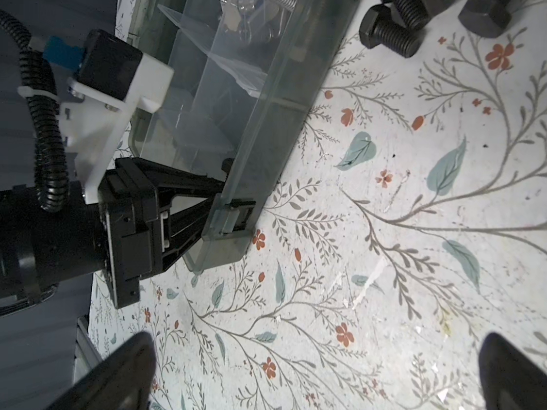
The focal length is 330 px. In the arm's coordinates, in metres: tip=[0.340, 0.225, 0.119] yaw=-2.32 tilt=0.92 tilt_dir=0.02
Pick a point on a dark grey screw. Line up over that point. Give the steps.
Dark grey screw: at (485, 16)
Spot straight below the gripper: (450, 287)
Error right in the picture ≈ 0.033 m
Error up in the picture ≈ 0.121 m
Picture right, in the arm's axes = (cos(yaw), sin(yaw)) = (cos(-2.32), sin(-2.32)) = (-0.681, -0.732)
Picture up, in the arm's axes = (-sin(yaw), cos(yaw)) = (0.732, -0.681)
Move = error right × picture right + error up × picture up = 0.033 × (-0.681, -0.732) + 0.121 × (0.732, -0.681) = (0.066, -0.107) m
Target = tip + move = (0.340, 0.225) + (0.066, -0.107) = (0.406, 0.118) m
Distance to move = √(0.066² + (-0.107)²) = 0.126 m
Lined up before moving (within 0.02 m)? 0.126 ≥ 0.02, so no
